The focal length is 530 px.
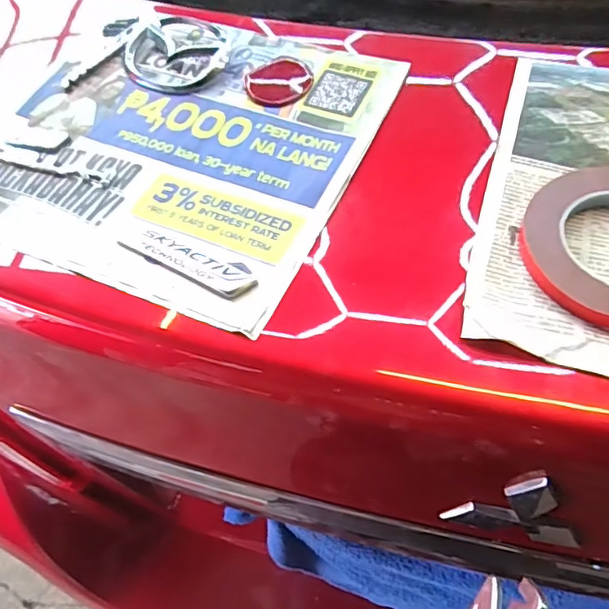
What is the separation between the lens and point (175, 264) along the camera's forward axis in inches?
14.27

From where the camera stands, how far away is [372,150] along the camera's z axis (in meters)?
0.41

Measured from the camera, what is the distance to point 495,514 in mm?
358

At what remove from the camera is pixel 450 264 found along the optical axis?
0.35 meters

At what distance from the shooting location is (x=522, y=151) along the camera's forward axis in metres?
0.40

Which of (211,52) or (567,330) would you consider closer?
(567,330)

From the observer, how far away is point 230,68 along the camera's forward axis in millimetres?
480

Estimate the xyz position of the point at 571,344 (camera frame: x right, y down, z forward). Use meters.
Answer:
(0.154, 0.023, 0.308)

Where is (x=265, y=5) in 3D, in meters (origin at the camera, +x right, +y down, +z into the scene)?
(-0.039, -0.298, 0.532)

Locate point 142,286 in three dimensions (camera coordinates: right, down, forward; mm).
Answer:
(-108, -12, 357)

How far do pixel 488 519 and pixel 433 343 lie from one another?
0.14m

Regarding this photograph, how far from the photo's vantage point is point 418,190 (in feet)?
1.27

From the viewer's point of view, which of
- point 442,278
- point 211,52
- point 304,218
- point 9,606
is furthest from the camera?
point 9,606

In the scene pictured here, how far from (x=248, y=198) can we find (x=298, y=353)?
137 millimetres

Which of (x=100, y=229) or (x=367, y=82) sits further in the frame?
(x=367, y=82)

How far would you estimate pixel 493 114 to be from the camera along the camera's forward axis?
1.359 ft

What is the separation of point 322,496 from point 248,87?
2.089ft

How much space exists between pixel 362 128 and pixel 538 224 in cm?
15.7

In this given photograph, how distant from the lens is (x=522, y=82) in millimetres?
430

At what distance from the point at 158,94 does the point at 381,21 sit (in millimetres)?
216

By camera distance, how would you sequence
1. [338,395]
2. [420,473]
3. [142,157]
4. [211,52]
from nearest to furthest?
[338,395]
[142,157]
[211,52]
[420,473]

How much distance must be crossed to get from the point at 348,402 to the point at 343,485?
1.893ft

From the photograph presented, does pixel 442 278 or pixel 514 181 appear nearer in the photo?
pixel 442 278
